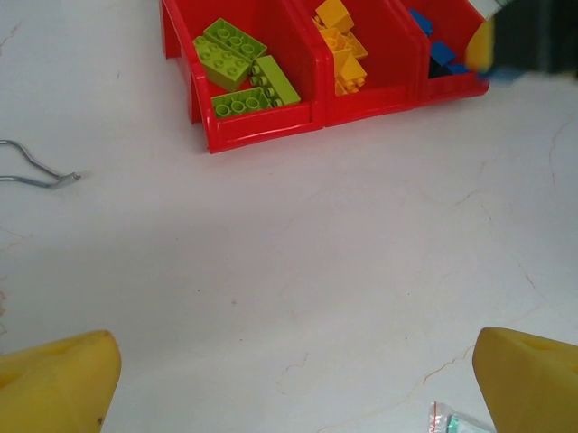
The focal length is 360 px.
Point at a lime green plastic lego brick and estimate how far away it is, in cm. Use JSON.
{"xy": [267, 74], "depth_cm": 35.5}
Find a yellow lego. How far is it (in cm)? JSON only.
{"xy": [331, 13], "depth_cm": 41.5}
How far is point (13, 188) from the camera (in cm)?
28.3
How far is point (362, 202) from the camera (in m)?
0.359
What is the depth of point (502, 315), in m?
0.344
